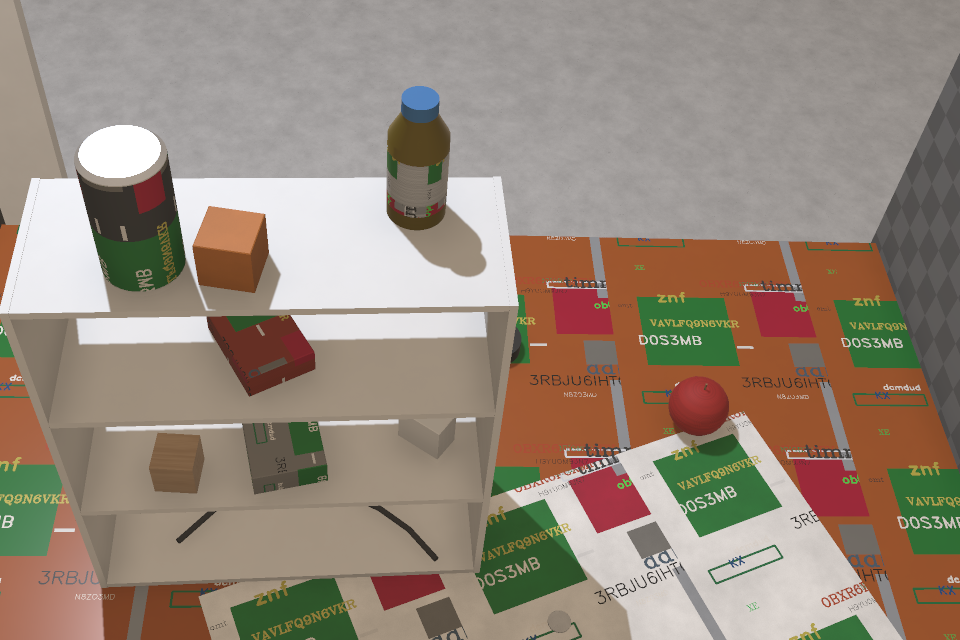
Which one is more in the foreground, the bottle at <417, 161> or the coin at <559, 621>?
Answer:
The bottle.
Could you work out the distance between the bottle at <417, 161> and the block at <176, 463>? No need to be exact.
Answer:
0.40 m.
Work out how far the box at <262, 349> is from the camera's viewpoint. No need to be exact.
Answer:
1.04 m.
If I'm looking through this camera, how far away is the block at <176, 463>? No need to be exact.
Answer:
1.11 m.
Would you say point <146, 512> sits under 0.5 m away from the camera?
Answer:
No.
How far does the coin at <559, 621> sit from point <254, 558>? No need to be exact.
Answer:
0.34 m.
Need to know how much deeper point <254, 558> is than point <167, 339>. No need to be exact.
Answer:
0.18 m.
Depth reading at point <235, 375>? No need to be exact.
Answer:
1.05 m.
